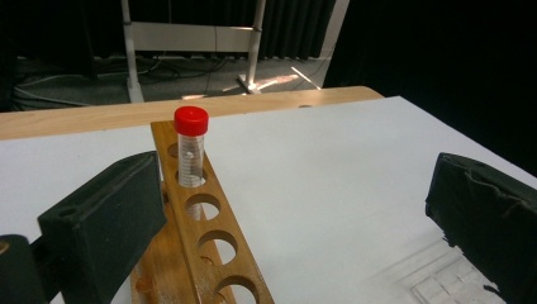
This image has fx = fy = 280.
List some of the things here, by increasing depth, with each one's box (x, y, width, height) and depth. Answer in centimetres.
1. tube with red cap: [175, 106, 34, 81]; 16.5 cm
2. black curtain: [323, 0, 214, 176]; 99.7 cm
3. black curtain: [0, 0, 95, 76]; 137.0 cm
4. white metal stand: [122, 0, 144, 103]; 149.4 cm

